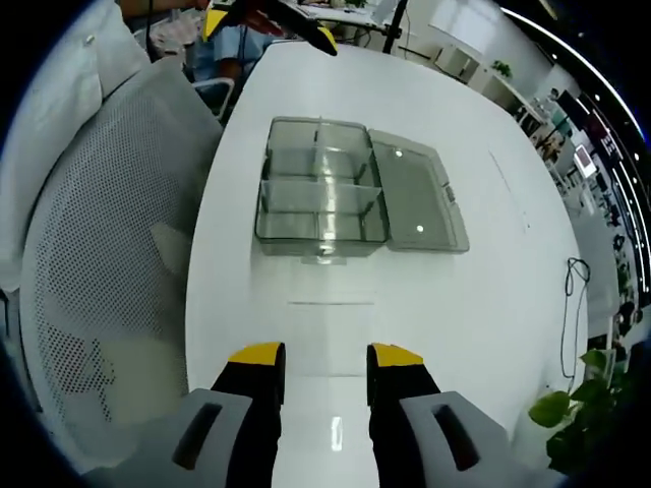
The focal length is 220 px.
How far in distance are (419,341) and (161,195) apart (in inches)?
12.92

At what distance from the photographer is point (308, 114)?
0.299m

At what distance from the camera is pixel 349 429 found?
0.522 feet

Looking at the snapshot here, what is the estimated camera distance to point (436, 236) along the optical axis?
22.3 cm

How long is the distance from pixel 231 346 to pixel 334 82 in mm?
491

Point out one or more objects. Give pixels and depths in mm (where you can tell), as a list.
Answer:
- faint clear strip [331,304]
- mesh chair [102,285]
- box [319,193]: 203 mm

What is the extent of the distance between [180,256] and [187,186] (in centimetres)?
9.2

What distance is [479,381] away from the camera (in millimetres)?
191

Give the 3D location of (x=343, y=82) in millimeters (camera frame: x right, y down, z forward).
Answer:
(37, -358, 361)

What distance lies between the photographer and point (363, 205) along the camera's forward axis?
225mm

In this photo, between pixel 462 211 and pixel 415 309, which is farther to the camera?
pixel 462 211

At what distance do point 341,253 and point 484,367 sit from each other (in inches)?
9.99

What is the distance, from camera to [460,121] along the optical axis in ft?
1.313

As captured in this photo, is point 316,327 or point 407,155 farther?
point 407,155

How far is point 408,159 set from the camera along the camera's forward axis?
0.258m

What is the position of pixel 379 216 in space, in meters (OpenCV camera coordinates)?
(0.053, -0.033, 0.204)

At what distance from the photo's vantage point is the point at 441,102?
1.390 feet
